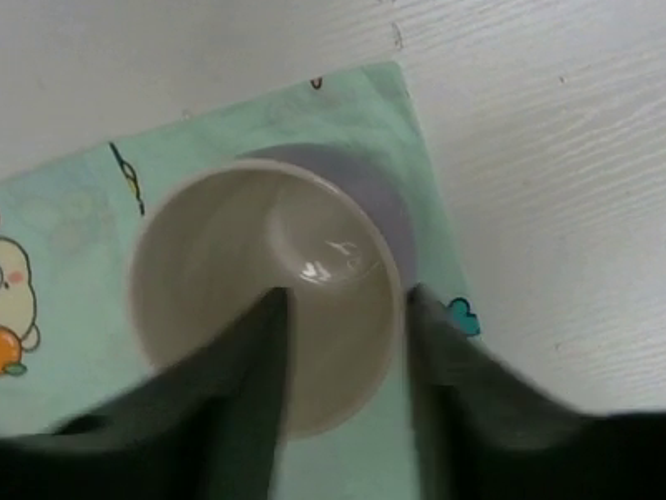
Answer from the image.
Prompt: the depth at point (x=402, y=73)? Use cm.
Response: around 26.2 centimetres

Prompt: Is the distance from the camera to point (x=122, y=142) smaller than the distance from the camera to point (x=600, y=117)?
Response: no

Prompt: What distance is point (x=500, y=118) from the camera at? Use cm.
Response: around 25.9 centimetres

